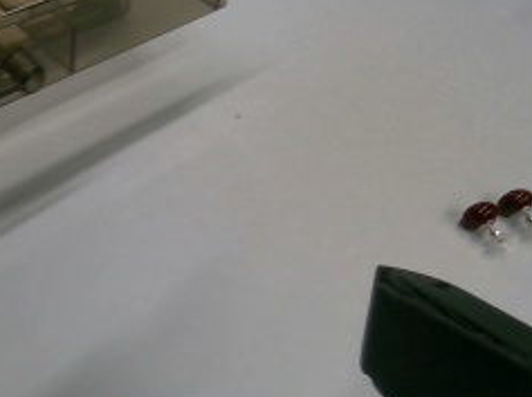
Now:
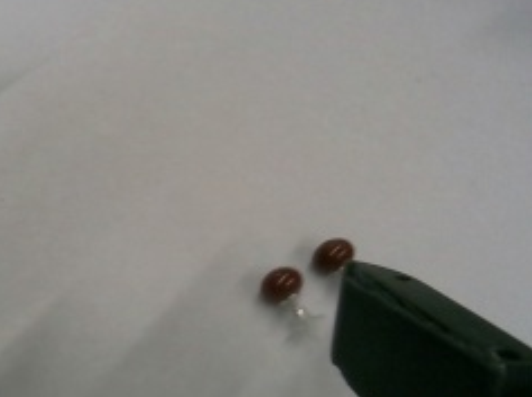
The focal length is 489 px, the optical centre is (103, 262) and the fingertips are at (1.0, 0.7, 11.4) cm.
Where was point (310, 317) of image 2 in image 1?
[505, 237]
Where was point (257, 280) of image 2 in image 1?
[461, 210]
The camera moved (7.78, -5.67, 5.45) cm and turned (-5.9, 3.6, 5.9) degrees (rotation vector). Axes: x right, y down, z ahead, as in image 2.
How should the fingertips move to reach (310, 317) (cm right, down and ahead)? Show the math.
In image 1: (505, 237)
Lens distortion: small
Without the rotation = (505, 237) rotated by (5.9, -3.6, -5.9) degrees = (454, 150)
Disparity in y = 150 - 317 = -167 px
Pixels from centre = 150 - 262 = -112 px
Depth = (focal length × move down - pixels from centre × move ahead) / disparity = (489 × (-5.67) - (-112) × 5.45) / (-167) = (-2772.63 - (-610.4)) / (-167) = -2162.23 / (-167) = 12.9 cm
Right of the camera = (x - centre x) × depth / focal length = (310 - 103) × 12.9 / 489 = 5.5 cm
Down from the camera = (y - centre y) × depth / focal length = (317 - 262) × 12.9 / 489 = 1.5 cm
Offset = (right, down, depth) - fingertips = (5.5, 1.5, 12.9) - (1.0, 0.7, 11.4) = (4.5, 0.8, 1.5) cm
Is that point where the fingertips would close? maybe
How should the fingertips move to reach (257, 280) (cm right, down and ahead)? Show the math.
In image 1: (461, 210)
Lens distortion: small
Without the rotation = (461, 210) rotated by (5.9, -3.6, -5.9) degrees = (413, 127)
Disparity in x = 413 - 257 = 156 px
Pixels from centre = 413 - 103 = 310 px
Depth = (focal length × move right - pixels from centre × move ahead) / disparity = (489 × 7.78 - 310 × 5.45) / 156 = (3804.42 - 1689.5) / 156 = 2114.92 / 156 = 13.6 cm
Right of the camera = (x - centre x) × depth / focal length = (257 - 103) × 13.6 / 489 = 4.3 cm
Down from the camera = (y - centre y) × depth / focal length = (280 - 262) × 13.6 / 489 = 0.5 cm
Offset = (right, down, depth) - fingertips = (4.3, 0.5, 13.6) - (1.0, 0.7, 11.4) = (3.3, -0.2, 2.2) cm
Is that point where the fingertips would close? no
